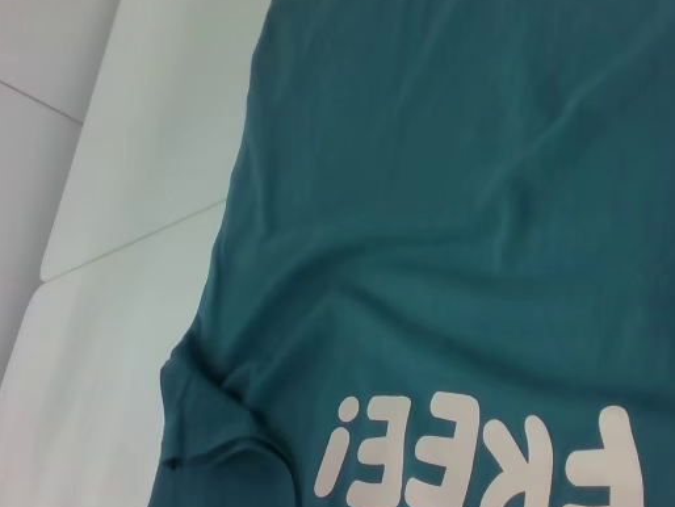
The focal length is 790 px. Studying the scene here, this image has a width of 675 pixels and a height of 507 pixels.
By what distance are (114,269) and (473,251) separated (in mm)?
421

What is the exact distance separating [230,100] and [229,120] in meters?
0.022

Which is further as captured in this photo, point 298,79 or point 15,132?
point 15,132

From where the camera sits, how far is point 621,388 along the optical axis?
0.291m

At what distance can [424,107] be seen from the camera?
444mm

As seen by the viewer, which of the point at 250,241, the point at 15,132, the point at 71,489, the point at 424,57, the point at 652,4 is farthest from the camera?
the point at 15,132

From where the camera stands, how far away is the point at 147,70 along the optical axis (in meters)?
0.837

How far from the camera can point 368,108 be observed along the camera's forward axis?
48.5cm

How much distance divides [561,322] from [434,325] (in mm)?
70

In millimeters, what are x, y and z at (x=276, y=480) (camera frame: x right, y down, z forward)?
(-32, 119, 417)

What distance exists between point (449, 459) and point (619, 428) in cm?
8.0

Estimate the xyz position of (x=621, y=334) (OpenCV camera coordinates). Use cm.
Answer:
(10.6, 3.0, 29.9)

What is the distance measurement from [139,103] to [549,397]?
2.024ft

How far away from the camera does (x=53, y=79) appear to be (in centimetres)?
94.7

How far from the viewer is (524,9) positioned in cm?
41.1

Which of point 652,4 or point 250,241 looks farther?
point 250,241

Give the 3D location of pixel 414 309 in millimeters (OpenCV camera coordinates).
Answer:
(38, 27, 390)

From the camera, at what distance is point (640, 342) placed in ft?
0.957

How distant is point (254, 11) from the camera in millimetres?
681

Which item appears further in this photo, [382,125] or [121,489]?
[121,489]

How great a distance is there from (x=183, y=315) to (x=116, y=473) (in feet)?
0.392

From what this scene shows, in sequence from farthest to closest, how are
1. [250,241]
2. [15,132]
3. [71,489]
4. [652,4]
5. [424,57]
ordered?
[15,132] > [71,489] > [250,241] > [424,57] > [652,4]

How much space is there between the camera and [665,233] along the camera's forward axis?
30.1cm
